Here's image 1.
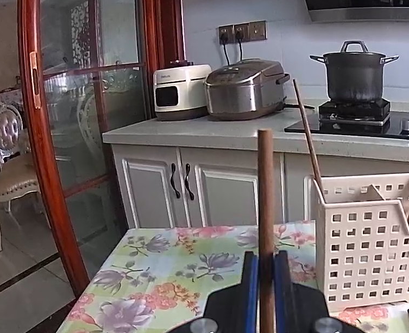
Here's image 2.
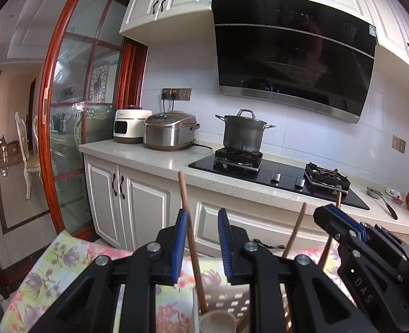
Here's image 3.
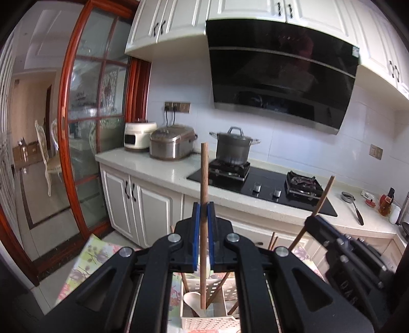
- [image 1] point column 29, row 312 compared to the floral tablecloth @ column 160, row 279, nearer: The floral tablecloth @ column 160, row 279
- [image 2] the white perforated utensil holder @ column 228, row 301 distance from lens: 0.142 m
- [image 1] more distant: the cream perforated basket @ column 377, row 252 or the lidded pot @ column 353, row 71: The lidded pot
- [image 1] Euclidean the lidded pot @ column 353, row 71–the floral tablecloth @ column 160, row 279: 0.825 m
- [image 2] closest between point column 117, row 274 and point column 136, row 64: Point column 117, row 274
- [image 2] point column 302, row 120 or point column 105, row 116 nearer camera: Point column 302, row 120
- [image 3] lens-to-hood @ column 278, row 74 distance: 0.717 m
